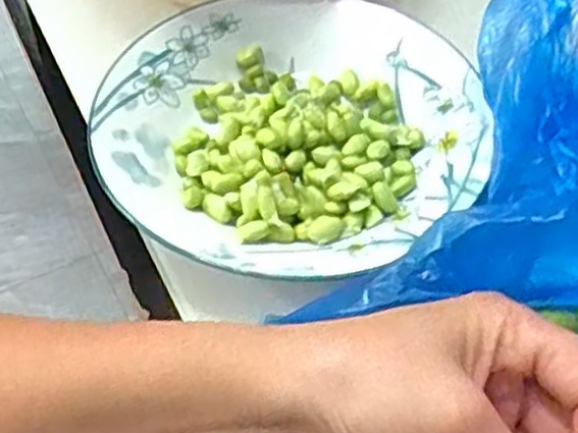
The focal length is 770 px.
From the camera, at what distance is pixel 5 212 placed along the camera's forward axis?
35.35 inches

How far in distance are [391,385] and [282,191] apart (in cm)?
14.9

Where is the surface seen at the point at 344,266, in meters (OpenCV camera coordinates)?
(0.024, 0.022, 0.334)

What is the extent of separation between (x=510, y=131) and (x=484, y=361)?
134 millimetres

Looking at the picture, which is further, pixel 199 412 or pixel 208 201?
pixel 208 201

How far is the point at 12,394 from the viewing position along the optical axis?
0.243 metres

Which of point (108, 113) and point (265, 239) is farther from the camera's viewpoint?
point (108, 113)

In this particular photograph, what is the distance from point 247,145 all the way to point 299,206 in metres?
0.044

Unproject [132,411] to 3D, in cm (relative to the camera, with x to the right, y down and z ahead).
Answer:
(-4.9, 6.1, 24.2)

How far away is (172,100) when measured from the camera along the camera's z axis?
411mm

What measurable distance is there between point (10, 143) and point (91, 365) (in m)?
0.792

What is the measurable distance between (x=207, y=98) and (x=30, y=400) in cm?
21.2

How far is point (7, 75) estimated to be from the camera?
1.027 m

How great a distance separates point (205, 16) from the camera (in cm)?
42.8

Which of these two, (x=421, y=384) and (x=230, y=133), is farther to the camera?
(x=230, y=133)

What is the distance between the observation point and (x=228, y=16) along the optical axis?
1.417ft

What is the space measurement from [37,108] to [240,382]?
0.844 m

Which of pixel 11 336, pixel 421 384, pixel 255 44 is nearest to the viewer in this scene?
pixel 421 384

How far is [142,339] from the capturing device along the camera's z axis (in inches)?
9.86

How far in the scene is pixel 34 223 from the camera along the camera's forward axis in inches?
35.26

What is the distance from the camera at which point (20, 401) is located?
0.796 ft

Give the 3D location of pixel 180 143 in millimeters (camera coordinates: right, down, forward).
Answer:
(-55, -37, 394)

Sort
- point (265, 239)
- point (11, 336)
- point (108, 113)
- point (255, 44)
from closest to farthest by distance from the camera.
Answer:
point (11, 336) → point (265, 239) → point (108, 113) → point (255, 44)
